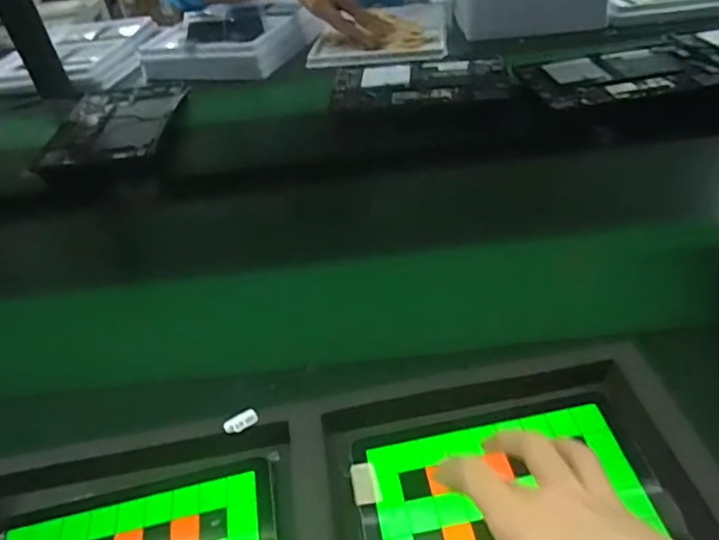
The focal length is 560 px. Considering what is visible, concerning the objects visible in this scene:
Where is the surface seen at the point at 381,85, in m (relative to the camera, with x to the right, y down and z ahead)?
(0.033, -0.274, 0.829)

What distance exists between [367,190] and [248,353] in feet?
1.114

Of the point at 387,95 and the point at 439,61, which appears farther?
the point at 439,61

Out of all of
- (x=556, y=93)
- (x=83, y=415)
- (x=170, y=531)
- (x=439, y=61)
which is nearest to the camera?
(x=170, y=531)

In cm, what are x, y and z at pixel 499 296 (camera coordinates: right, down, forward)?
(14.5, 2.7, 57.8)

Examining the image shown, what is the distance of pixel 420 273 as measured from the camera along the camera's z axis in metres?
0.594

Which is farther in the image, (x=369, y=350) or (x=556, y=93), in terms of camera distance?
(x=556, y=93)

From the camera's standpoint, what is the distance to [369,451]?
345mm

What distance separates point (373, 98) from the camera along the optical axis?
79.0 centimetres

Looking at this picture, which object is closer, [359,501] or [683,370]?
[359,501]

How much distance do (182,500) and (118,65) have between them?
0.914 meters

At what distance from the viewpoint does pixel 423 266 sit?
23.42 inches

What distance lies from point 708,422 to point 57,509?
0.469m

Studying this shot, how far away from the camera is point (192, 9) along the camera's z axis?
105.6 cm

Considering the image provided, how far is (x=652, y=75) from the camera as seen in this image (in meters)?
0.748

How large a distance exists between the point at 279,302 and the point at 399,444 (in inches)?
10.16

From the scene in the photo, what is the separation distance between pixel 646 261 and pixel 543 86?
356 millimetres

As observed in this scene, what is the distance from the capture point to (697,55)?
2.557 feet

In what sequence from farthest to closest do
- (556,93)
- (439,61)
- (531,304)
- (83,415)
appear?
1. (439,61)
2. (556,93)
3. (531,304)
4. (83,415)

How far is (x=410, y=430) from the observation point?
0.358 m

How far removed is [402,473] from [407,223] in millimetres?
507

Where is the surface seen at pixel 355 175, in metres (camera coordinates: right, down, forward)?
(-0.006, -0.134, 0.794)

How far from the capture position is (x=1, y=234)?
38.26 inches
